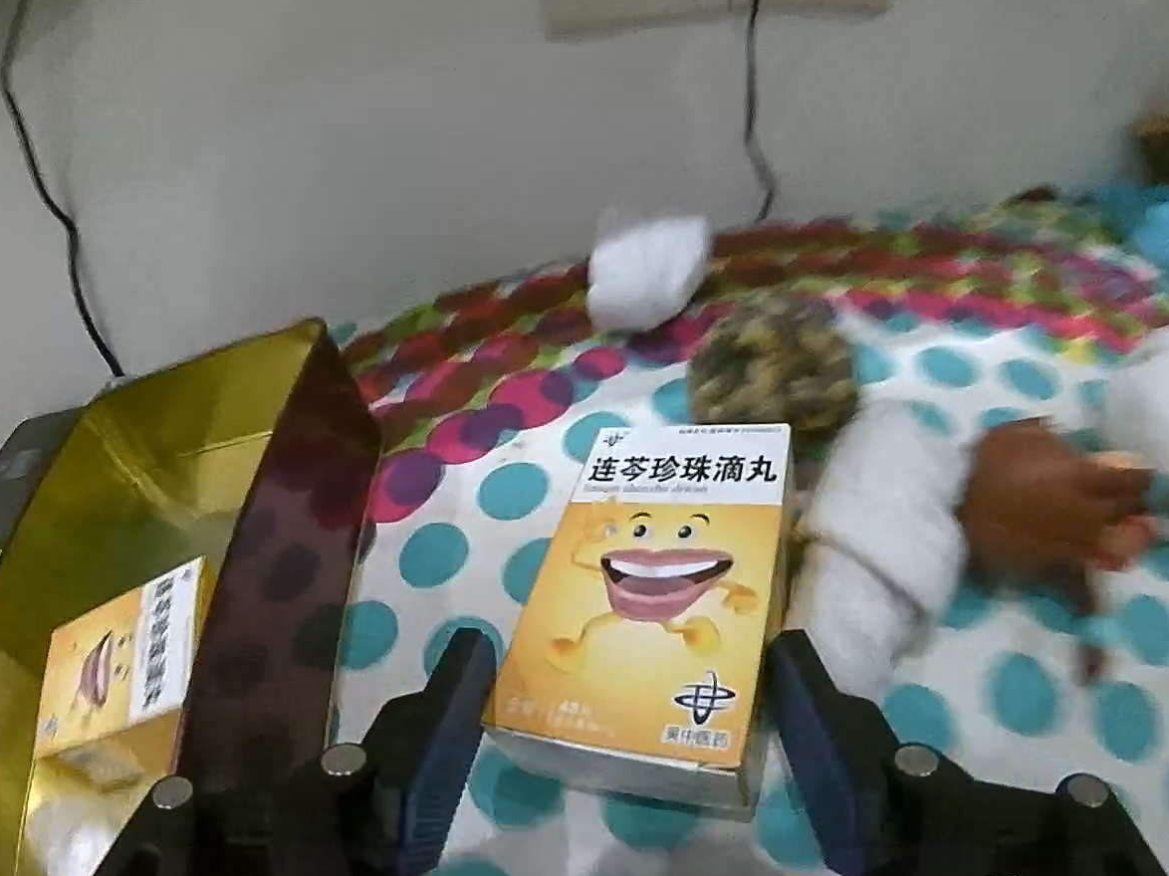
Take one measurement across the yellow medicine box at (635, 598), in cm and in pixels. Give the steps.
True size ≈ 5.3 cm
Opposite edges: (535, 584), (779, 620)
Size in pixels = √((779 - 535)² + (620 - 584)²) = 247 px
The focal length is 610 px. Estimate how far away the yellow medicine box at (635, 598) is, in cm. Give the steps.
Depth = focal length × true size / size in pixels = 610 × 5.3 / 247 = 13.1 cm
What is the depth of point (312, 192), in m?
0.251
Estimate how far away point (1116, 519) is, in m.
0.120
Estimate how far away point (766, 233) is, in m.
0.294
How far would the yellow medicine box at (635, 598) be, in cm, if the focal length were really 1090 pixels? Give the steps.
Depth = focal length × true size / size in pixels = 1090 × 5.3 / 247 = 23.4 cm
